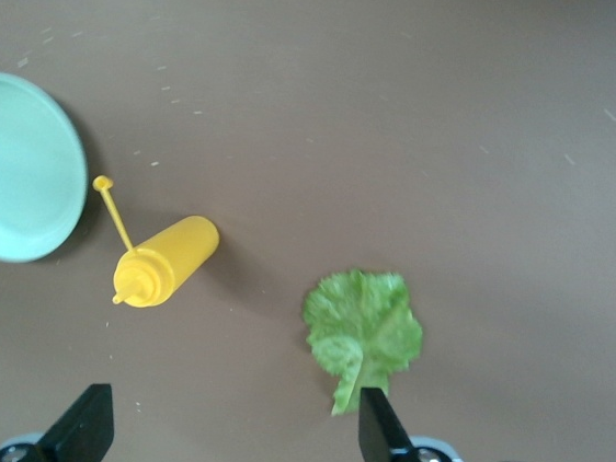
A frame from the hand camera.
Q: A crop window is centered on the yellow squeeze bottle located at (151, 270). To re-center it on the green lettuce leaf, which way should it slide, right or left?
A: right
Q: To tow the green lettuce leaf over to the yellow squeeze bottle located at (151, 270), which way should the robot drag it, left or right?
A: left
